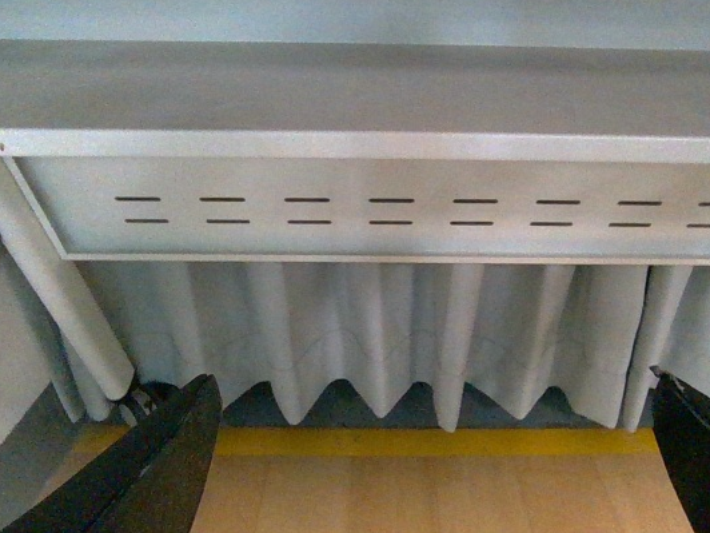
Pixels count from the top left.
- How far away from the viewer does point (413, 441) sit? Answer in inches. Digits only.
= 31.4
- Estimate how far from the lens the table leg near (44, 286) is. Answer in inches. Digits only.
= 21.7
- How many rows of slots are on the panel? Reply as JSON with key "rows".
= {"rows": 2}
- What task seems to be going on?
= No clear task is visible; the gripper is just facing a metal table with a curtain behind it.
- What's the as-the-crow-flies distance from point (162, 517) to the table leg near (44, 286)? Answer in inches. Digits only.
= 21.8
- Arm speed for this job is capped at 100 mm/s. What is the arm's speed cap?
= The arm's speed is capped at 100 mm/s.
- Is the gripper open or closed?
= Open
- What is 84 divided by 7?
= 12
